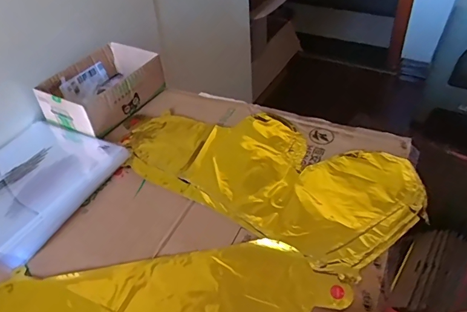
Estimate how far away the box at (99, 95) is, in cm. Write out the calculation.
Endpoints: (46, 120), (158, 54)
Actual span ≈ 22.6 cm
Span in the image = √((158 - 46)² + (120 - 54)²) = 130 px
Focal length ≈ 400 px
Depth = focal length × actual span / span in the image = 400 × 22.6 / 130 = 69.5 cm
